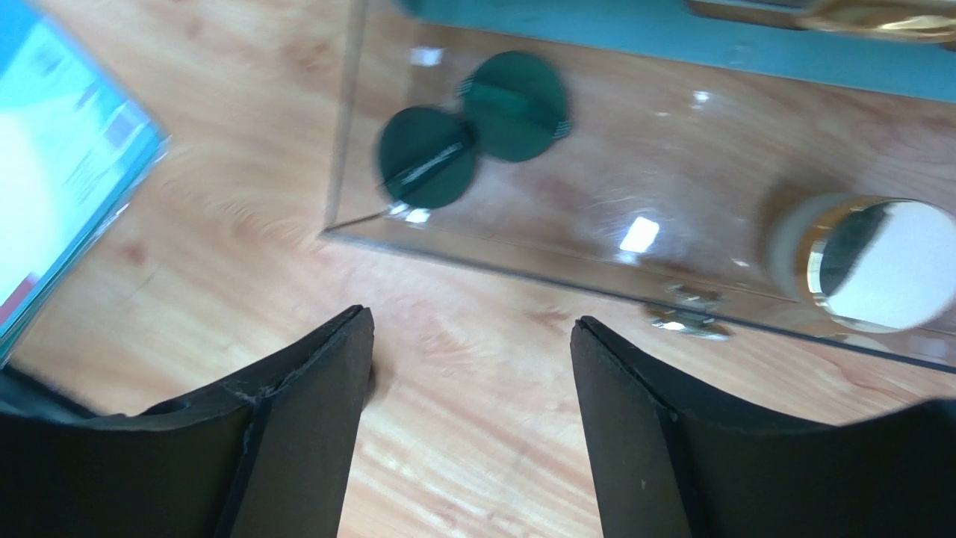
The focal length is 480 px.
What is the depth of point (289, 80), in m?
0.269
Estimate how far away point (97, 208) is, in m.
0.296
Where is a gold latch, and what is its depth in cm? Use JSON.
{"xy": [685, 322], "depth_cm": 22.9}
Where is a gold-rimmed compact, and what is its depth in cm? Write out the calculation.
Position in the image: (870, 264)
Edges: (855, 331), (865, 195)
Span in pixels = √((865 − 855)² + (331 − 195)²) = 136 px
True span ≈ 5.7 cm
Depth = focal length × true span ÷ span in pixels = 480 × 5.7 ÷ 136 = 20.1 cm
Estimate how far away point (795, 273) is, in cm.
21.3
